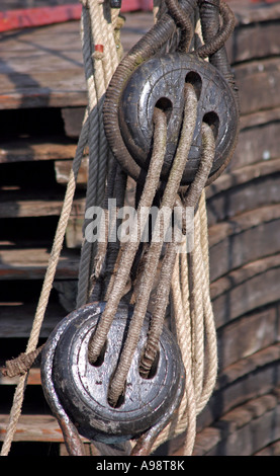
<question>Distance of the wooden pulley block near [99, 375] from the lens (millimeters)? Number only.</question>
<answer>1215</answer>
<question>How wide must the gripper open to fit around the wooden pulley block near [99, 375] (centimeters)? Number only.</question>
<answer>19.5</answer>
